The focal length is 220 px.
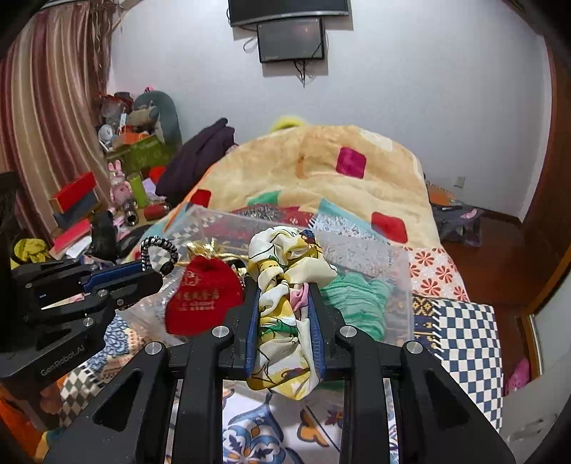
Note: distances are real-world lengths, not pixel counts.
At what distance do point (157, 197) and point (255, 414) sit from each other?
1.001m

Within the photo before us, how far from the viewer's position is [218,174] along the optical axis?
684 mm

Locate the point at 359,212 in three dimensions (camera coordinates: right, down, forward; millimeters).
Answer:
(187, -57, 490)

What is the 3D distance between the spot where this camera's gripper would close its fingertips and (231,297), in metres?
0.042

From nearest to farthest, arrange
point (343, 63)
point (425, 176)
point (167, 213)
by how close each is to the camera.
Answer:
point (167, 213) < point (343, 63) < point (425, 176)

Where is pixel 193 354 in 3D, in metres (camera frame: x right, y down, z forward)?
(-0.029, 0.041, 0.064)

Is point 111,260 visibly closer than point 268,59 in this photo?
Yes

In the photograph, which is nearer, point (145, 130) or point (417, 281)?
point (417, 281)

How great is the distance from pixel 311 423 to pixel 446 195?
4.799ft

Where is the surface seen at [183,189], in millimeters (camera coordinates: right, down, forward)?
(-357, -177, 757)

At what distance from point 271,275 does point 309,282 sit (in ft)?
0.073

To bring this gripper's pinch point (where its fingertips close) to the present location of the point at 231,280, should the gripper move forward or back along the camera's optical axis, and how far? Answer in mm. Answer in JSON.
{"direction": "forward", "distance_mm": 31}

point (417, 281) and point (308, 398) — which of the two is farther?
point (417, 281)

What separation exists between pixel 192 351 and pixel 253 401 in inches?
5.71

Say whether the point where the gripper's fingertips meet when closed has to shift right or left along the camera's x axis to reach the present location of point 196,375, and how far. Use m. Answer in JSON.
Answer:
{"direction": "left", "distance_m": 0.027}

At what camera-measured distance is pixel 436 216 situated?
106.6 cm

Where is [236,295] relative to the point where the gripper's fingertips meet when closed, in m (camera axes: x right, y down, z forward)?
(-0.031, 0.006, 0.024)

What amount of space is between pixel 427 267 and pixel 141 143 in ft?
5.679

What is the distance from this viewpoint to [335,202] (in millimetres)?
490

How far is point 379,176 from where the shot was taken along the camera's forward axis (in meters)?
0.584

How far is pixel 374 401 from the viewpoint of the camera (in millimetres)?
44

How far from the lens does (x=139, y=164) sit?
129.2 cm

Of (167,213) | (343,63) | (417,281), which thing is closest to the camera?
(417,281)

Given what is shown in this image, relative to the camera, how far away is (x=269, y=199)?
0.530 m

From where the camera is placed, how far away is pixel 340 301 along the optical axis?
152mm

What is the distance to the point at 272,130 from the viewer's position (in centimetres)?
139.5

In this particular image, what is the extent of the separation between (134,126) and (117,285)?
184.6 cm
